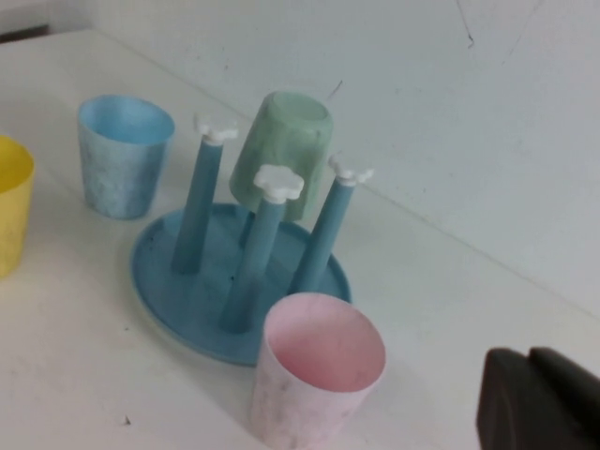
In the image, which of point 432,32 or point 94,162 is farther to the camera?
point 432,32

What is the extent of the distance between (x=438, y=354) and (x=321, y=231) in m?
0.16

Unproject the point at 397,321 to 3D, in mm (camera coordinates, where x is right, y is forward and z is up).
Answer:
(89, 509, -75)

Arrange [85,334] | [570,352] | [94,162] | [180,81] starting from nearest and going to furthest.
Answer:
[85,334]
[94,162]
[570,352]
[180,81]

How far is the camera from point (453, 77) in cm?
56.4

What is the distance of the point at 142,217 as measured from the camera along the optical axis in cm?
51.6

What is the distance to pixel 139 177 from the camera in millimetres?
477

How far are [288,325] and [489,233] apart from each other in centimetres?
32.7

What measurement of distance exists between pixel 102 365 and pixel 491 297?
37.7 centimetres

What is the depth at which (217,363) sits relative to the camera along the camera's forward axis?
416 millimetres

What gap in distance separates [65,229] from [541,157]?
0.44 metres

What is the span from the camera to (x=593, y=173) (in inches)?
21.13

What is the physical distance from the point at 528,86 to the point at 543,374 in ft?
1.61

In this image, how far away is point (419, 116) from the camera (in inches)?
23.62

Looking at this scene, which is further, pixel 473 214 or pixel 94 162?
pixel 473 214

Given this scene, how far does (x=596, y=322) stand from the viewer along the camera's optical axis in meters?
0.59

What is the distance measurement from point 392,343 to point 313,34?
0.35 m

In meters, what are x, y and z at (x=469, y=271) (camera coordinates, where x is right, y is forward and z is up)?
(0.179, 0.598, -0.036)

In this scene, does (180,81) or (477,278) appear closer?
(477,278)

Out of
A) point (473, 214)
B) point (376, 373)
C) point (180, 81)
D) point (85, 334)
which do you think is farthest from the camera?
point (180, 81)

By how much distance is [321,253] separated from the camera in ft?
1.46

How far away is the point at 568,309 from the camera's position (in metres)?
0.59

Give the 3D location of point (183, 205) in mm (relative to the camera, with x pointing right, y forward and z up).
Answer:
(-111, 547, 30)
